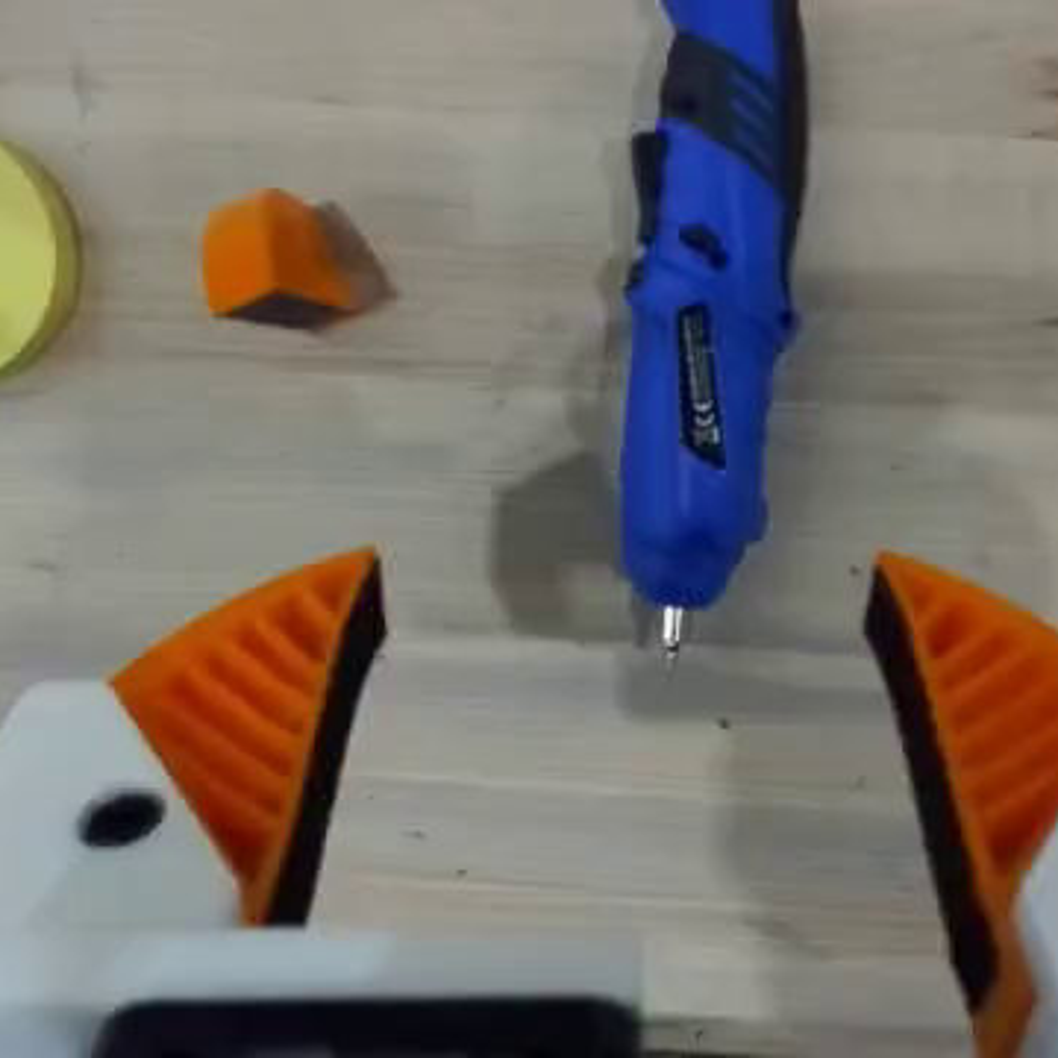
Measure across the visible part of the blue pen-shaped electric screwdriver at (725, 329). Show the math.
Real span ~ 5.3 cm
Edges: (634, 326), (796, 333)
Span in pixels = sqrt((796 - 634)**2 + (333 - 326)**2) = 162 px
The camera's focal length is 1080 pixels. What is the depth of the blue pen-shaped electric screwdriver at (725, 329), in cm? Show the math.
Depth = focal length * real span / span in pixels = 1080 * 5.3 / 162 = 35.3 cm
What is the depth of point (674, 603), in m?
0.35
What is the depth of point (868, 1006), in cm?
40.0
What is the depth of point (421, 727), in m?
0.39
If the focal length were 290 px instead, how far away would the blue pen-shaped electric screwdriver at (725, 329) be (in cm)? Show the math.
Depth = focal length * real span / span in pixels = 290 * 5.3 / 162 = 9.5 cm
